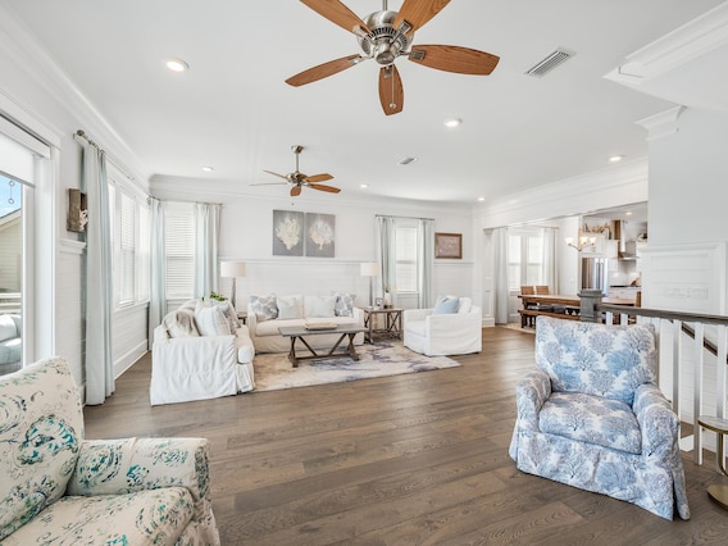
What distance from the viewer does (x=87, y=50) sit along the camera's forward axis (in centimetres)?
242

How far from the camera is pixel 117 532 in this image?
1.08 metres

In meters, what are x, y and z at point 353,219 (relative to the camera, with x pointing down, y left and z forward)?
(-1.10, 0.22, 7.10)

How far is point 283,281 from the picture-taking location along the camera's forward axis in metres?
6.54

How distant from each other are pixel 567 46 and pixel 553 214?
4110 mm

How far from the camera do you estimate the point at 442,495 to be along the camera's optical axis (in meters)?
1.99

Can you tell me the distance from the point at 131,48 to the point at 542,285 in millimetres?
9199

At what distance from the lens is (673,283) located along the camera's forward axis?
10.8 ft

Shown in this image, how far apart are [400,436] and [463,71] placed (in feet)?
8.33

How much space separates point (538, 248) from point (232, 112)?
8.16m

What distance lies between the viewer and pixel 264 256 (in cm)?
645

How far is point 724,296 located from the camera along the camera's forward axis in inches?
114

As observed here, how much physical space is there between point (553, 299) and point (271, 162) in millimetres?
6018

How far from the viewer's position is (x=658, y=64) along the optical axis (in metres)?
2.36

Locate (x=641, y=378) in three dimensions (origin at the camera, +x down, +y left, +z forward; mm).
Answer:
(687, -1805, 2191)

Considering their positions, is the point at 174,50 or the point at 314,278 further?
the point at 314,278

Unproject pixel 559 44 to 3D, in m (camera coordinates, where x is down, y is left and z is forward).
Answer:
(-1.50, -1.28, 2.22)

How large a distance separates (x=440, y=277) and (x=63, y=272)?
21.4ft

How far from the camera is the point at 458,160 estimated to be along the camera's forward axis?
4678 millimetres

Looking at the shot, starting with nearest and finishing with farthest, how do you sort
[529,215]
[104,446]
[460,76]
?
1. [104,446]
2. [460,76]
3. [529,215]

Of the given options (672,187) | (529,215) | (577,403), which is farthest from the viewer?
(529,215)

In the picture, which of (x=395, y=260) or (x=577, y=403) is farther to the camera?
(x=395, y=260)

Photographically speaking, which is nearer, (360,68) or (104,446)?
(104,446)
